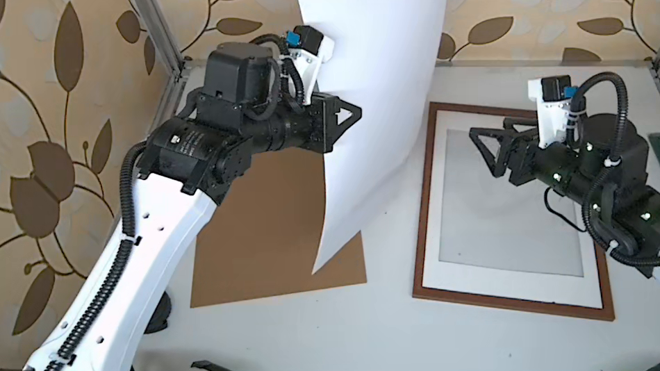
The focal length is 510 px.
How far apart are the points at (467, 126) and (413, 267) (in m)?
0.345
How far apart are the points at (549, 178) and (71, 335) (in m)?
0.526
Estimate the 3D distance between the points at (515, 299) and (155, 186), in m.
0.648
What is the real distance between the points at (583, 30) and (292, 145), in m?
0.858
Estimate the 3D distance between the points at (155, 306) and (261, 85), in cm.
22.7
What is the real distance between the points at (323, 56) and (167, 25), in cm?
73.3
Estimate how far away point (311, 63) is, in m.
0.615
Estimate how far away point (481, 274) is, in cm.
90.1
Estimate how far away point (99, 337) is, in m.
0.398
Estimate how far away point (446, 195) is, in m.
1.007
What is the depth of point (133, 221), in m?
0.438
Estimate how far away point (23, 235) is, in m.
0.764
